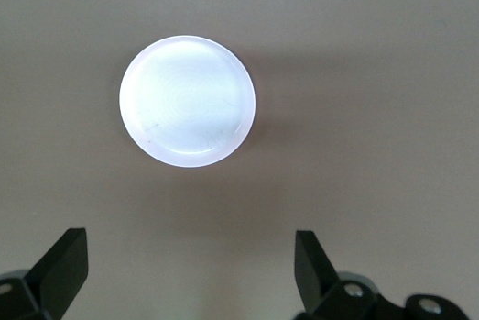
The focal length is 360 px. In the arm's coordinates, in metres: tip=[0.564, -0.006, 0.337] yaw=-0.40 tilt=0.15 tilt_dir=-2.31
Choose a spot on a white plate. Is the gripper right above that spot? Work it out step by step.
White plate: at (186, 98)
Spot straight below the gripper: (219, 91)
Gap right in the picture ≈ -0.048 m
Gap up in the picture ≈ -0.010 m
Picture right, in the arm's axes = (cos(yaw), sin(yaw)) = (cos(-0.40), sin(-0.40)) = (0.921, -0.389)
Picture up, in the arm's axes = (-sin(yaw), cos(yaw)) = (0.389, 0.921)
Move = gap right · picture right + gap up · picture up = -0.048 · (0.921, -0.389) + (-0.010) · (0.389, 0.921) = (-0.048, 0.009) m
Goal = tip + move = (0.564, -0.006) + (-0.048, 0.009) = (0.516, 0.003) m
Distance to move = √((-0.048)² + 0.009²) = 0.049 m
Lined up (within 0.02 m)? 0.049 ≥ 0.02, so no
